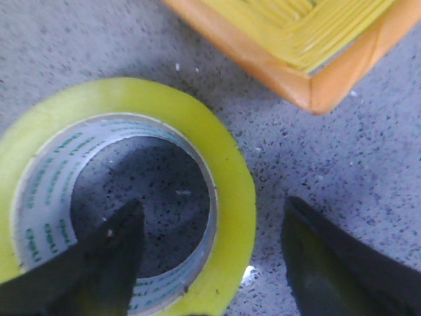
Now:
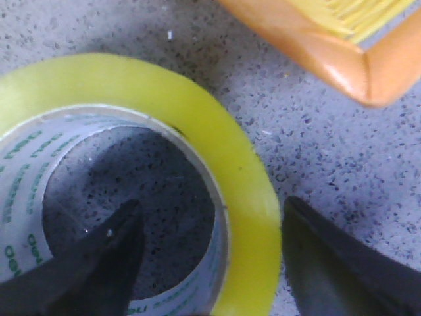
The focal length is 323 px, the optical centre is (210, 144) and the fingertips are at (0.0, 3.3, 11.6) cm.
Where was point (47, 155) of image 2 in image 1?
[80, 155]
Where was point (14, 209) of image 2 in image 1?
[52, 196]
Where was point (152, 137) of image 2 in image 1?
[160, 144]
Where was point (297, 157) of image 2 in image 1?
[276, 162]
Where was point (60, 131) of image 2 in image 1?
[93, 135]
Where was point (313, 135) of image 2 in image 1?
[289, 144]
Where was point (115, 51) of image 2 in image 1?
[135, 77]
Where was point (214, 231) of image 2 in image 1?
[208, 221]
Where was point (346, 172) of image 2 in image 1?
[316, 175]
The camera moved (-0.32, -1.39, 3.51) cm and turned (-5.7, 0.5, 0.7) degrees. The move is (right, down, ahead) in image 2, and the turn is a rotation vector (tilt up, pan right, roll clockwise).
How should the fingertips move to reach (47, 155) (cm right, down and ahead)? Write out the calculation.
Match in image 1: (80, 155)
Lens distortion: small
Without the rotation = (80, 155) rotated by (5.7, -0.5, -0.7) degrees = (76, 124)
Shift in y = 124 - 155 = -31 px
Pixels from centre = 124 - 144 = -20 px
Depth = (focal length · move down - pixels from centre · move ahead) / shift = (323 · (-1.39) - (-20) · 3.51) / (-31) = (-448.97 - (-70.2)) / (-31) = -378.77 / (-31) = 12.2 cm
Right of the camera = (x - centre x) · depth / focal length = (47 - 210) · 12.2 / 323 = -6.2 cm
Down from the camera = (y - centre y) · depth / focal length = (155 - 144) · 12.2 / 323 = 0.4 cm
Offset = (right, down, depth) - fingertips = (-6.2, 0.4, 12.2) - (0.0, 3.3, 11.6) = (-6.2, -2.9, 0.6) cm
If I closed now, would that point be between the fingertips? no
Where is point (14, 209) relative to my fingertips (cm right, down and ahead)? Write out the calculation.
Match in image 1: (52, 196)
Lens distortion: small
Without the rotation = (52, 196) rotated by (5.7, -0.5, -0.7) degrees = (51, 166)
Shift in y = 166 - 209 = -43 px
Pixels from centre = 166 - 144 = 22 px
Depth = (focal length · move down - pixels from centre · move ahead) / shift = (323 · (-1.39) - 22 · 3.51) / (-43) = (-448.97 - 77.22) / (-43) = -526.19 / (-43) = 12.2 cm
Right of the camera = (x - centre x) · depth / focal length = (14 - 210) · 12.2 / 323 = -7.4 cm
Down from the camera = (y - centre y) · depth / focal length = (209 - 144) · 12.2 / 323 = 2.5 cm
Offset = (right, down, depth) - fingertips = (-7.4, 2.5, 12.2) - (0.0, 3.3, 11.6) = (-7.4, -0.8, 0.6) cm
If I closed now, would that point be between the fingertips? no
